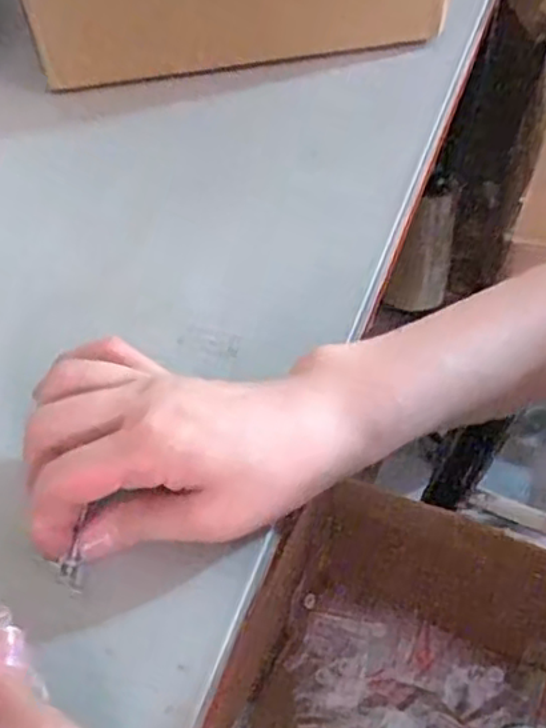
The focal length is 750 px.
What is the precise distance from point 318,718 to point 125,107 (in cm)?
44.4

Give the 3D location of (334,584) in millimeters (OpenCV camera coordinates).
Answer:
(42, 156, 509)

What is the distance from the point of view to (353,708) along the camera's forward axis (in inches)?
18.30

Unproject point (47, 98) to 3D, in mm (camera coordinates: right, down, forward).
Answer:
(-170, -192, 579)

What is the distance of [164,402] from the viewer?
303 millimetres

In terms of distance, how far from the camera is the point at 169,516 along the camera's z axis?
0.310m

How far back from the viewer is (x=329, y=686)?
0.474 metres

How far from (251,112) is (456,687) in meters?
0.424

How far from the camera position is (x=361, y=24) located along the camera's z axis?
63.2cm

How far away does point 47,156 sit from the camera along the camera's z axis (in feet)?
1.743

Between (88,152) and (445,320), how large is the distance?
0.290m

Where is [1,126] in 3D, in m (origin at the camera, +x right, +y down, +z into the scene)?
(-0.198, -0.166, 0.557)

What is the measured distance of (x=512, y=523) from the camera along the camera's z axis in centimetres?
104.7

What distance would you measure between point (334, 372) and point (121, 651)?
0.151 metres

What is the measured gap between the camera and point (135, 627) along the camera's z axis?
0.305 metres

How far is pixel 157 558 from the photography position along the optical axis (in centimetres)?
32.5
